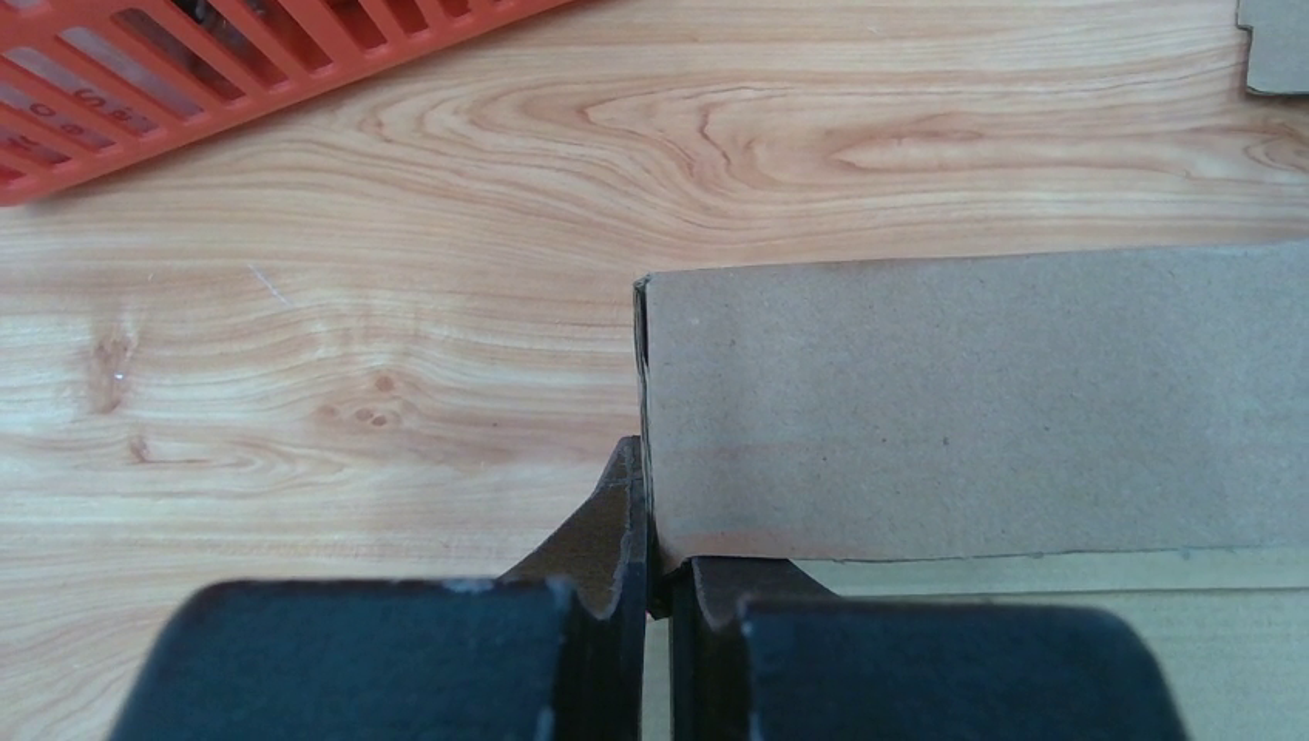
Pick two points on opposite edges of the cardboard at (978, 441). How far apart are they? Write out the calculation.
Real size ≈ 4.4 cm
Edge pixels: (971, 258), (983, 554)
Apparent size = √((983 − 971)² + (554 − 258)²) = 296 px
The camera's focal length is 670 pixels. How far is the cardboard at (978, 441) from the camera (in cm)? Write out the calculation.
Depth = focal length × real size ÷ apparent size = 670 × 4.4 ÷ 296 = 10.0 cm
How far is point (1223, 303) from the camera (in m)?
0.10
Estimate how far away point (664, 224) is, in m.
0.21
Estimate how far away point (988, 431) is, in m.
0.09
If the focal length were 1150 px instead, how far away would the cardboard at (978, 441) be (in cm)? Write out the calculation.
Depth = focal length × real size ÷ apparent size = 1150 × 4.4 ÷ 296 = 17.1 cm
